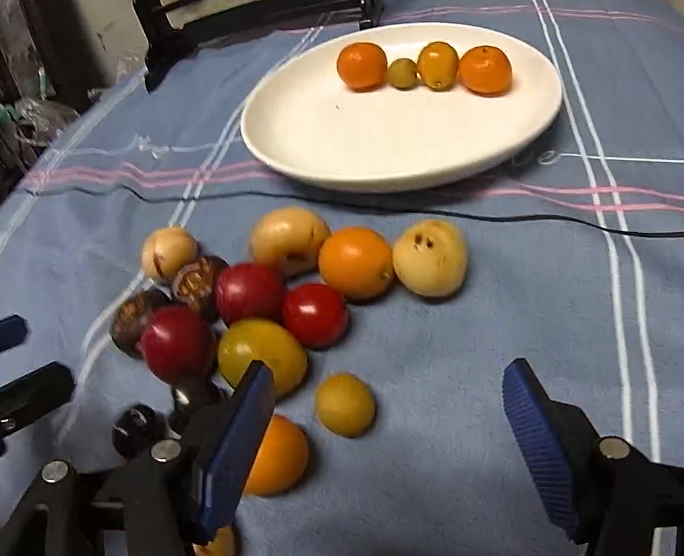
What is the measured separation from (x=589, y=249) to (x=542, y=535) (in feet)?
0.485

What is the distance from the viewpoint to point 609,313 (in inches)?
6.82

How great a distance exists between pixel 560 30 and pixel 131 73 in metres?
0.663

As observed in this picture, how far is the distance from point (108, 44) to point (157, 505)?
1847mm

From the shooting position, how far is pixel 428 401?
0.584 feet

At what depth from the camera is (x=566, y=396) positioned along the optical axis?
159mm

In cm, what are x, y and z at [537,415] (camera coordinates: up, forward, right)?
(-3.3, 8.5, 4.4)

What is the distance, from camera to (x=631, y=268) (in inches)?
7.10

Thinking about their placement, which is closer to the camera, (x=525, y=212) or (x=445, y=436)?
(x=445, y=436)

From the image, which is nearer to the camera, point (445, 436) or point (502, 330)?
point (445, 436)

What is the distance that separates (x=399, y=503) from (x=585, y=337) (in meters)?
0.115

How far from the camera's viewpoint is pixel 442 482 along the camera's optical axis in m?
0.153

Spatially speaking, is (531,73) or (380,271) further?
(531,73)

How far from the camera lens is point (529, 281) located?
198 millimetres

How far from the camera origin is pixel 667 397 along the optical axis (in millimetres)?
139

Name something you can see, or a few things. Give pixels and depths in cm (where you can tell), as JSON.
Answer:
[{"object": "thin black cable", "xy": [644, 235]}, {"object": "orange", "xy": [361, 65], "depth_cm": 32.7}, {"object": "black wooden stand", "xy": [264, 15], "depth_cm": 50.1}, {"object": "white oval plate", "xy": [363, 136], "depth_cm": 30.7}]

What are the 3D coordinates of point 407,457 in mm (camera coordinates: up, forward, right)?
(-77, 164, 26)

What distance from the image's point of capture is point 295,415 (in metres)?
0.190
